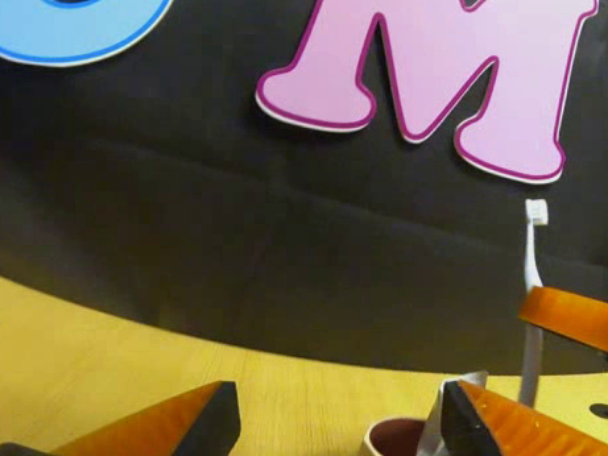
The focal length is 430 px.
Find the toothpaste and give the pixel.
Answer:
[429, 440]

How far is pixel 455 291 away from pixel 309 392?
21.8cm

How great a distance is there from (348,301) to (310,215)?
126 millimetres

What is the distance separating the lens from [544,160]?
0.419 metres

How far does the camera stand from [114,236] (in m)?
0.459

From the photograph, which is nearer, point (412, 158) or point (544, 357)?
point (412, 158)

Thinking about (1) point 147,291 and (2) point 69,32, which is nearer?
(2) point 69,32

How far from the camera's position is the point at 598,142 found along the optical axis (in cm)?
41.6

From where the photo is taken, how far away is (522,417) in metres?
0.110

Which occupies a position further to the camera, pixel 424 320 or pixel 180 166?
pixel 424 320

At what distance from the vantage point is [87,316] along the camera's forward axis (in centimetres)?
48.4

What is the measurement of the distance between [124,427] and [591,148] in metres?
0.538

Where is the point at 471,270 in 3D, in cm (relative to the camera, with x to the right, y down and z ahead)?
(19.6, 6.0, 46.8)

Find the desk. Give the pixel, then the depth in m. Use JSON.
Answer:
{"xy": [33, 377], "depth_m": 0.335}

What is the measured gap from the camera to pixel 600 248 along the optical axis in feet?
1.518

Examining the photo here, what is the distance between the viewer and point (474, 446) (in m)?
0.101

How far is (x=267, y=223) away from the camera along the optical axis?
1.476 ft

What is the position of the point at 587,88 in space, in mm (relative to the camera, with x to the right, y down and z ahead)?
(336, -187, 396)

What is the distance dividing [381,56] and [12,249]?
52.8 centimetres
